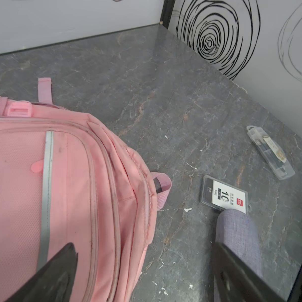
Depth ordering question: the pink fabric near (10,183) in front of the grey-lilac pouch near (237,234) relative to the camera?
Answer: yes
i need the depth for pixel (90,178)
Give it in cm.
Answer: approximately 21.4 centimetres
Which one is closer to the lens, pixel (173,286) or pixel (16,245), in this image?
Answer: pixel (16,245)
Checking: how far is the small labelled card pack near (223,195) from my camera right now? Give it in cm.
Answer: approximately 31.9 centimetres
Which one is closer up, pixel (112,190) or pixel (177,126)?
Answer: pixel (112,190)
